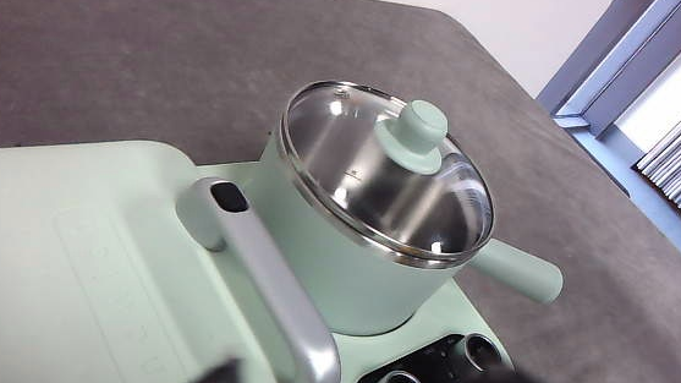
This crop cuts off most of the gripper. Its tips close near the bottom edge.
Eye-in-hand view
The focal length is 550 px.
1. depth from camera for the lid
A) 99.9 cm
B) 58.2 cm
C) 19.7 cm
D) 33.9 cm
D) 33.9 cm
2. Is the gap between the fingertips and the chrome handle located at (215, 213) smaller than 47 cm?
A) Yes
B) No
A) Yes
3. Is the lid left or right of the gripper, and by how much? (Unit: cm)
0.7 cm right
